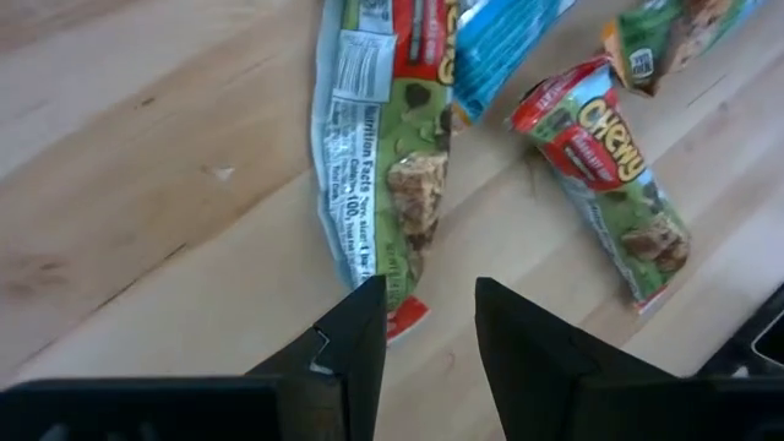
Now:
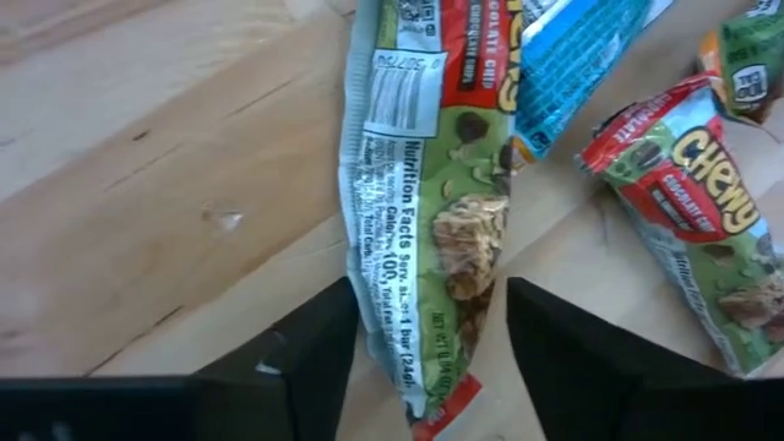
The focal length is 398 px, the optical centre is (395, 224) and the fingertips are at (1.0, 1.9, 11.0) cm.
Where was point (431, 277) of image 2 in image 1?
[385, 215]
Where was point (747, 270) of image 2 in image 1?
[638, 211]
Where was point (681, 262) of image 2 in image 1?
[594, 209]
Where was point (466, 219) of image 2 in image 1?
[414, 171]
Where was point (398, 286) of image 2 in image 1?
[359, 221]
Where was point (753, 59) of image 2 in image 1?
[643, 43]
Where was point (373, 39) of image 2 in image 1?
[339, 22]
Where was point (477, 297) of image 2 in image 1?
[422, 232]
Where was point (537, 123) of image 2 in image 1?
[472, 92]
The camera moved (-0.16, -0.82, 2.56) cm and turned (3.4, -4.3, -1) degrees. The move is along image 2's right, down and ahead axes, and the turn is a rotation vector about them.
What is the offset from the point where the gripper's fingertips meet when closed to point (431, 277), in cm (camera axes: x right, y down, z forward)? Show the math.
Match in image 1: (385, 215)
Lens distortion: small
With the camera's turn undone = (385, 215) rotated by (-3.4, 4.3, 1) degrees = (415, 239)
Disparity in y = 239 − 277 = -38 px
Pixels from centre = 239 − 224 = 15 px
Depth = (focal length × move down − pixels from centre × move ahead) ÷ disparity = (398 × (-0.82) − 15 × 2.56) ÷ (-38) = (-326.36 − 38.4) ÷ (-38) = -364.76 ÷ (-38) = 9.6 cm
Right of the camera = (x − centre x) × depth ÷ focal length = (431 − 395) × 9.6 ÷ 398 = 0.9 cm
Down from the camera = (y − centre y) × depth ÷ focal length = (277 − 224) × 9.6 ÷ 398 = 1.3 cm
Offset = (right, down, depth) − fingertips = (0.9, 1.3, 9.6) − (1.0, 1.9, 11.0) = (-0.1, -0.6, -1.4) cm
Is that point where the fingertips would close? maybe
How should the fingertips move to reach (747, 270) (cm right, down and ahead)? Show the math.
Match in image 1: (638, 211)
Lens distortion: small
With the camera's turn undone = (638, 211) rotated by (-3.4, 4.3, 1) degrees = (681, 239)
Disparity in x = 681 − 747 = -66 px
Pixels from centre = 681 − 395 = 286 px
Depth = (focal length × move right − pixels from centre × move ahead) ÷ disparity = (398 × (-0.16) − 286 × 2.56) ÷ (-66) = (-63.68 − 732.16) ÷ (-66) = -795.84 ÷ (-66) = 12.1 cm
Right of the camera ≈ 10.9 cm
Down from the camera ≈ 1.4 cm
Offset = (right, down, depth) − fingertips = (10.9, 1.4, 12.1) − (1.0, 1.9, 11.0) = (9.9, -0.5, 1.1) cm
Is that point where the fingertips would close? no
